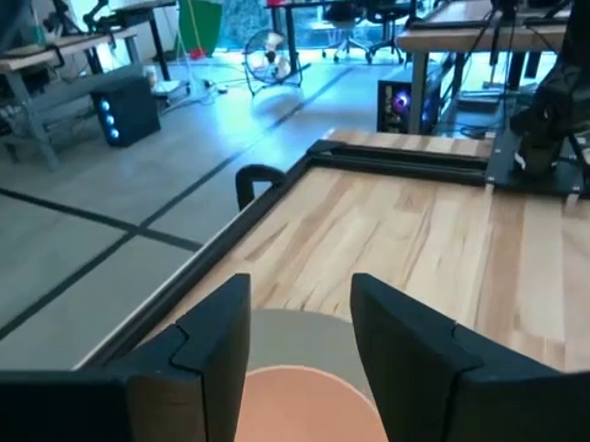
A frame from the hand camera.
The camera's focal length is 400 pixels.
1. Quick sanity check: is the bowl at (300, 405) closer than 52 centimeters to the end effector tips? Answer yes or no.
Yes.
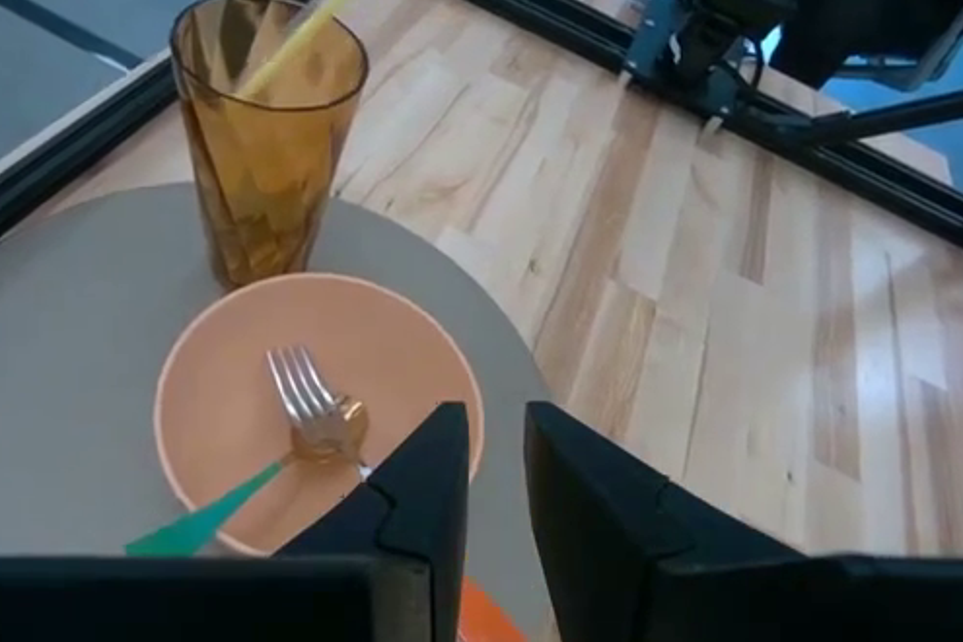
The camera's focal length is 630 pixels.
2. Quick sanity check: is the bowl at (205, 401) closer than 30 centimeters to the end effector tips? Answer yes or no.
Yes.
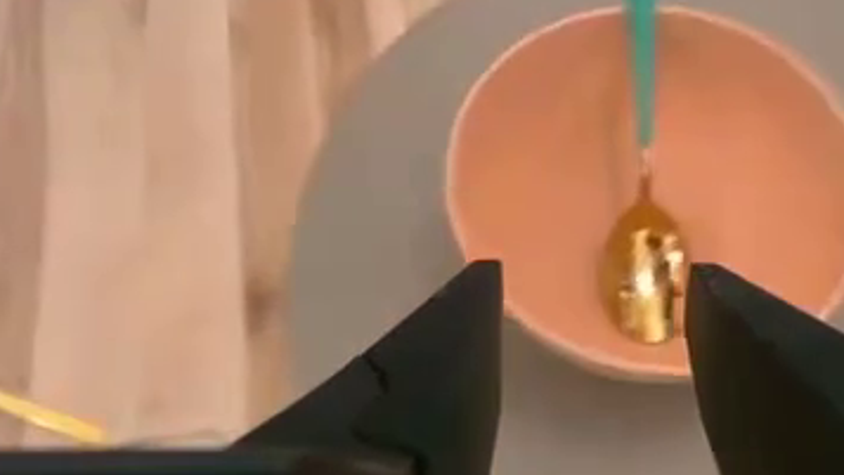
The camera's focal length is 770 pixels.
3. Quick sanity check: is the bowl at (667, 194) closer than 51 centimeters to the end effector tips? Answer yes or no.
Yes.
